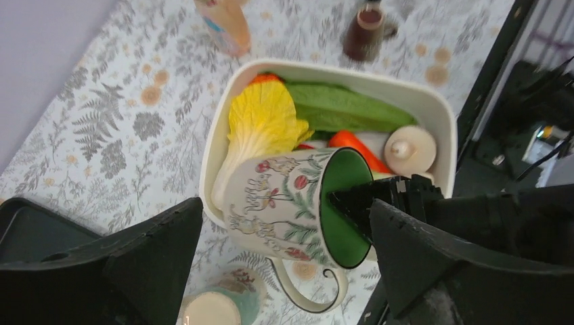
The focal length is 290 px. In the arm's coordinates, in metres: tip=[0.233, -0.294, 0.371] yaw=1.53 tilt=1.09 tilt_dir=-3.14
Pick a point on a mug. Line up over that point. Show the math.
Mug: pixel (284, 196)
Going straight down, the gripper lands at: (292, 211)
Offset right in the picture ≈ -0.006 m
Offset up in the picture ≈ 0.012 m
Picture right, in the arm's axes = (cos(yaw), sin(yaw)) = (cos(1.53), sin(1.53)) = (0.041, 0.999)
Picture up, in the arm's axes = (-sin(yaw), cos(yaw)) = (-0.999, 0.041)
Move = offset right × picture right + offset up × picture up = -0.006 × (0.041, 0.999) + 0.012 × (-0.999, 0.041) = (-0.012, -0.006) m
Target = tip + move = (0.233, -0.294) + (-0.012, -0.006) = (0.221, -0.300) m
Distance to move = √((-0.012)² + (-0.006)²) = 0.013 m
Lined up before the move (within 0.02 m)? 0.013 < 0.02, so yes
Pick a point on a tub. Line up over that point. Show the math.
Tub: pixel (433, 107)
Going straight down, the gripper lands at: (292, 211)
Offset right in the picture ≈ 0.202 m
Offset up in the picture ≈ 0.168 m
Picture right, in the arm's axes = (cos(yaw), sin(yaw)) = (cos(1.53), sin(1.53)) = (0.041, 0.999)
Picture up, in the arm's axes = (-sin(yaw), cos(yaw)) = (-0.999, 0.041)
Move = offset right × picture right + offset up × picture up = 0.202 × (0.041, 0.999) + 0.168 × (-0.999, 0.041) = (-0.160, 0.209) m
Target = tip + move = (0.233, -0.294) + (-0.160, 0.209) = (0.073, -0.085) m
Distance to move = √((-0.160)² + 0.209²) = 0.263 m
Lined up before the move (within 0.02 m)? 0.263 ≥ 0.02, so no
